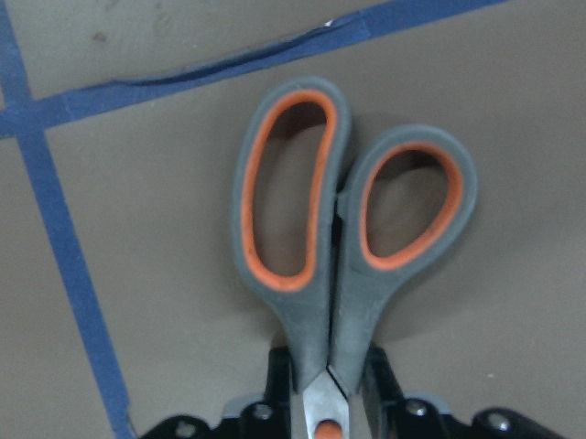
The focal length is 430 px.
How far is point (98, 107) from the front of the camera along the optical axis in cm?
14.3

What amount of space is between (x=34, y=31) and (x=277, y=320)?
0.127m

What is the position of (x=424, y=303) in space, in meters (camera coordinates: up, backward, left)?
(-0.029, -0.150, -0.046)

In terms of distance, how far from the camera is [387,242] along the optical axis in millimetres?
147

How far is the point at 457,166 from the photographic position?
13.9cm

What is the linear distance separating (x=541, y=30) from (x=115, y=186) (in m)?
0.151

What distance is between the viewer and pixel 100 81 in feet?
0.465

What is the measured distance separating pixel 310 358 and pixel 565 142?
0.368ft

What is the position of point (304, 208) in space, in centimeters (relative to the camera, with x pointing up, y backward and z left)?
(0.4, -14.6, -0.4)

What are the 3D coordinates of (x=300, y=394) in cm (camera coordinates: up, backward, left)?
(-5.9, -14.5, -0.2)

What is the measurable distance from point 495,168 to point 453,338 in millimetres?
61

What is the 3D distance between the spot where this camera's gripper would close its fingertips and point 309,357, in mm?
24

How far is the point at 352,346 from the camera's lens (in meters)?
0.141

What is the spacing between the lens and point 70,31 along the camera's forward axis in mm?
140

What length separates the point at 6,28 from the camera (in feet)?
0.459

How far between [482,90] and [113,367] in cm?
16.0

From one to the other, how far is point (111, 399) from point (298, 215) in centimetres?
9.6

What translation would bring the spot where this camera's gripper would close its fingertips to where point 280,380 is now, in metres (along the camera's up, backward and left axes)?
(0.007, 0.027, 0.016)

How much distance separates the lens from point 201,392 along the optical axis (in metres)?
0.154

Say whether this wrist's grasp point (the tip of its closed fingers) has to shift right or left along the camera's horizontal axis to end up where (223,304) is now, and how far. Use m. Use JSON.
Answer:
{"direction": "left", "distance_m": 0.037}

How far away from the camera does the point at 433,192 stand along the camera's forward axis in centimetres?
14.5
